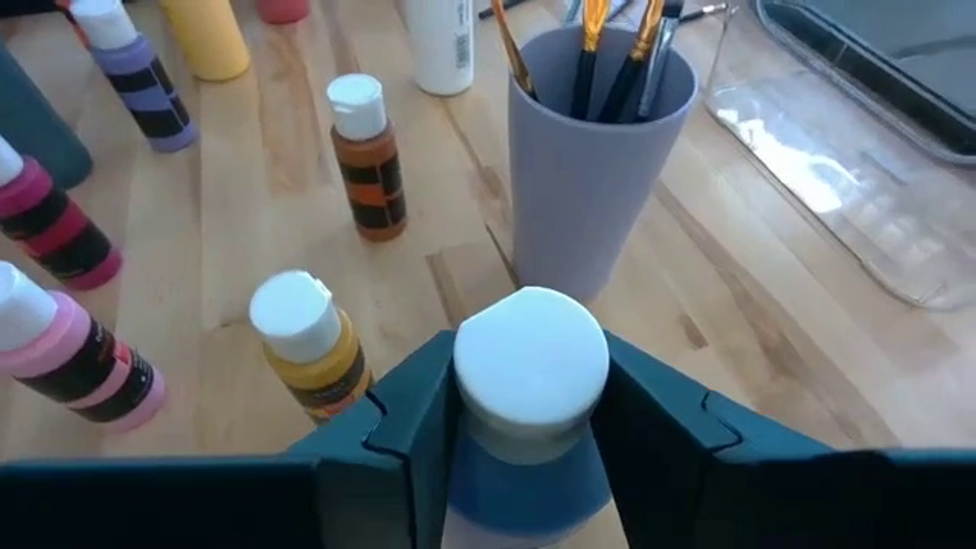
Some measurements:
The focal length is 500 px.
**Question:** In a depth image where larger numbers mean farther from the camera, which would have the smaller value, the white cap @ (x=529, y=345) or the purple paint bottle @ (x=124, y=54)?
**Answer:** The white cap

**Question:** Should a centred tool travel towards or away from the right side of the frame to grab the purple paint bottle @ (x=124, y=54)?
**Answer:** Away from

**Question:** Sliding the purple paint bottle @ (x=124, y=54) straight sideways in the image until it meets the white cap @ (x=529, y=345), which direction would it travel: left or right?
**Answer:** Right

